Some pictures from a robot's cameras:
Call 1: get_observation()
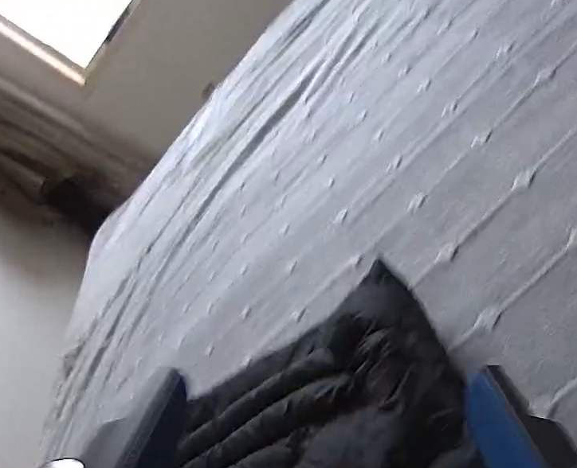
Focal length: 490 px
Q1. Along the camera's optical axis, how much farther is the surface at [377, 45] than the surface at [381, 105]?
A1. The surface at [377, 45] sits deeper in the scene than the surface at [381, 105], by 0.11 meters.

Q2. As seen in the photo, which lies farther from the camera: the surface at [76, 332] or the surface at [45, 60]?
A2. Between the surface at [45, 60] and the surface at [76, 332], the one that lies farther from the camera is the surface at [45, 60].

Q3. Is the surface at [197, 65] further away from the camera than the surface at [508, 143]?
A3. yes

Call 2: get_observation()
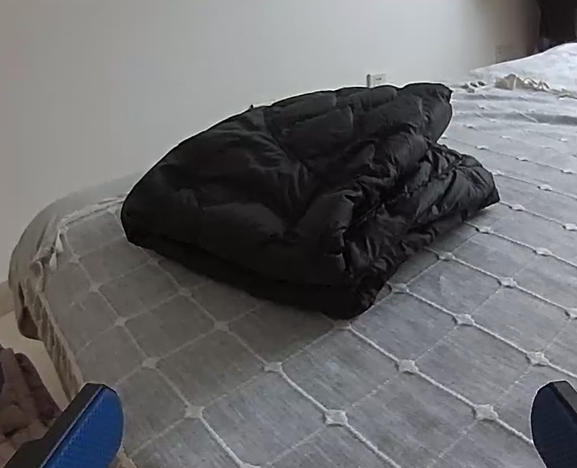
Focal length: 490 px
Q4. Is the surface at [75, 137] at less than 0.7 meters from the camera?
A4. no

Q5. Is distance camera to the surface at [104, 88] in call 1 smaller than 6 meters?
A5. yes

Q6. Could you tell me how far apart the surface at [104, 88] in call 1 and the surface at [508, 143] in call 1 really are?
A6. The vector from the surface at [104, 88] in call 1 to the surface at [508, 143] in call 1 has a length of 2.50 meters.

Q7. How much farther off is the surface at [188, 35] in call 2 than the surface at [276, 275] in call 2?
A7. The camera's distance to the surface at [188, 35] in call 2 is greater than its distance to the surface at [276, 275] in call 2 by 0.82 meters.

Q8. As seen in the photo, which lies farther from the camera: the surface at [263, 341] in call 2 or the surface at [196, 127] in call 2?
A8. Comparing how far the surface at [263, 341] in call 2 and the surface at [196, 127] in call 2 are from the camera, the farther is the surface at [196, 127] in call 2.

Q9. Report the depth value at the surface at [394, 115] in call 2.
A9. The distance from the camera to the surface at [394, 115] in call 2 comes out to 0.41 meters.

